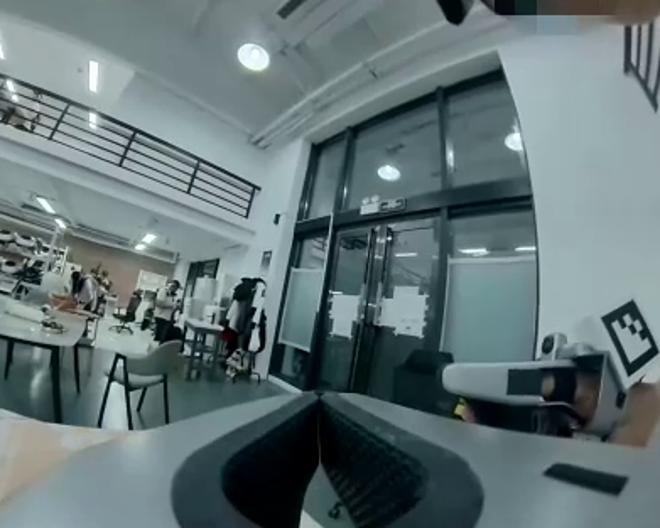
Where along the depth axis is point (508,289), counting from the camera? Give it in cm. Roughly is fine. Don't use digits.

two hundred thirteen centimetres

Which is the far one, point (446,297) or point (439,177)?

point (439,177)

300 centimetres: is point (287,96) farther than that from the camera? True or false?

true

